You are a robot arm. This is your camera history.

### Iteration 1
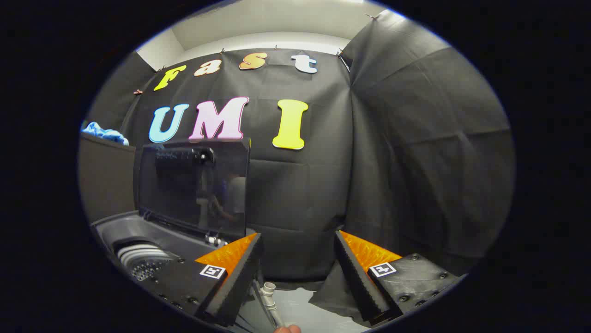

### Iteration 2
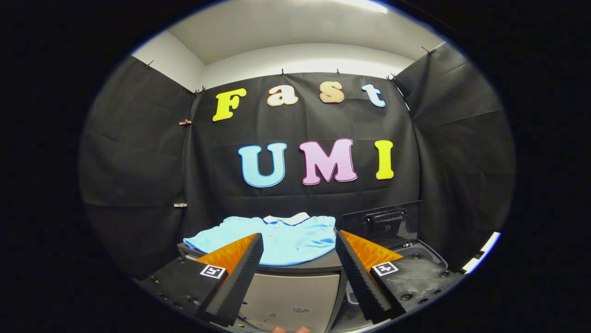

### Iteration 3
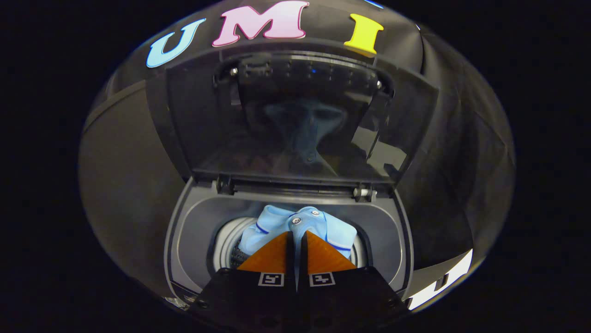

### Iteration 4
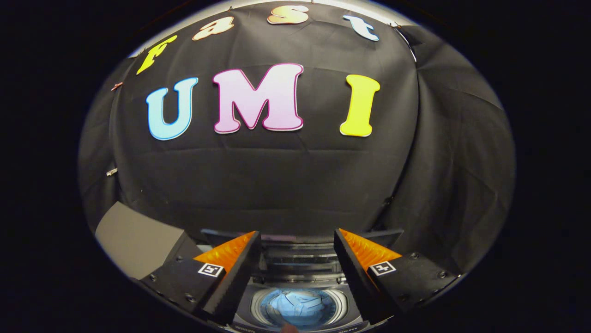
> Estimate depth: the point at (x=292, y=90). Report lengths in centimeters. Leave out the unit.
50
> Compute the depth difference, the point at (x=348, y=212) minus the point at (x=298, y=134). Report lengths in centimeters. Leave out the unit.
22
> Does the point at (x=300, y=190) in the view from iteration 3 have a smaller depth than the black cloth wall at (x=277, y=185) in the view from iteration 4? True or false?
true
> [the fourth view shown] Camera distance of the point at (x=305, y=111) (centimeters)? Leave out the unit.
54
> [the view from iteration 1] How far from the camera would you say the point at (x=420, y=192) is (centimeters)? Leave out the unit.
42
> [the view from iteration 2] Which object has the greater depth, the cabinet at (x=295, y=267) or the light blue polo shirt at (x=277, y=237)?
light blue polo shirt
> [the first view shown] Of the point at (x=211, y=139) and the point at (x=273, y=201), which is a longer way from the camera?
point at (x=273, y=201)
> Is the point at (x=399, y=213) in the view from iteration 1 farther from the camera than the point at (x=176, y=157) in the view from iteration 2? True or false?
false
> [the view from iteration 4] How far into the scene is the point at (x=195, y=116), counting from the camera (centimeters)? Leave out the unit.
50
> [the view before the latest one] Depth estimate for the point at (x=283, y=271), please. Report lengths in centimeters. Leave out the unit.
8
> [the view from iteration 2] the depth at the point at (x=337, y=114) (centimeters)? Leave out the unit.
100
